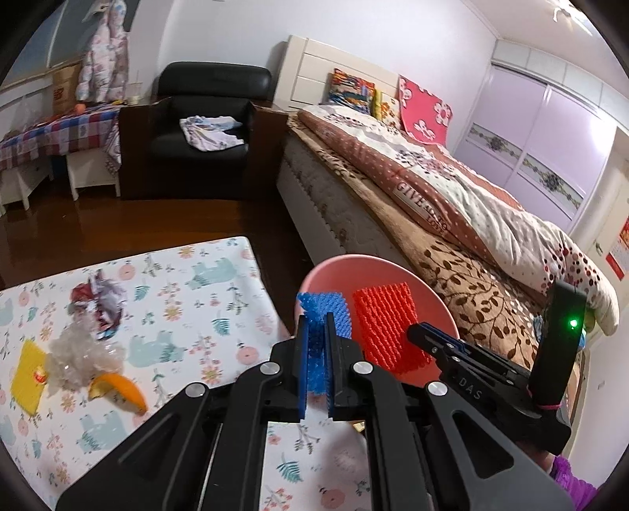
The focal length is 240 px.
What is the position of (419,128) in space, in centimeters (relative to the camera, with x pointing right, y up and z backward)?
(94.3, 119.0, -182.2)

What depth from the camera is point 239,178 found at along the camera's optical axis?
1.206 metres

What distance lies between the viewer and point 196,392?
0.059 meters

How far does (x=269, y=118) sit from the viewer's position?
1.054 meters

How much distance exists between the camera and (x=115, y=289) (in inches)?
6.89

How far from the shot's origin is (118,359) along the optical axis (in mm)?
166

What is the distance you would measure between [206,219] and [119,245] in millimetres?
467

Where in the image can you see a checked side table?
[51,133]

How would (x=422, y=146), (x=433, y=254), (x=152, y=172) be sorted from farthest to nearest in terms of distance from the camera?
(x=422, y=146), (x=152, y=172), (x=433, y=254)

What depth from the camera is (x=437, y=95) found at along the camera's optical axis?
1834 millimetres

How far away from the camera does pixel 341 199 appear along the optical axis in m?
0.757

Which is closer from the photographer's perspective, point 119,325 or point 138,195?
point 119,325

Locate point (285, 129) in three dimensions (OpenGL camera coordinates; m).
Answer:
(-0.158, 0.679, -1.126)

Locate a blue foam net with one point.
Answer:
(338, 306)

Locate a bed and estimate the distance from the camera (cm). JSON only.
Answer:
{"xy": [452, 204], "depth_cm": 51.3}

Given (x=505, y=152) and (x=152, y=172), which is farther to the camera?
(x=505, y=152)

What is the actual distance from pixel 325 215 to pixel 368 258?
1.751ft

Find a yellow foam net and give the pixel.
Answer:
[26,375]

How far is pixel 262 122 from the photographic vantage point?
1054 millimetres

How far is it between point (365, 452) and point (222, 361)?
16.6 cm

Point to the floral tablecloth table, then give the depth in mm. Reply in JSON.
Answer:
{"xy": [197, 299], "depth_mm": 255}

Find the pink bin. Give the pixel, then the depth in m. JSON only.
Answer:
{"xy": [429, 291], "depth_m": 0.334}

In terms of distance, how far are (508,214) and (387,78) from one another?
1792 millimetres
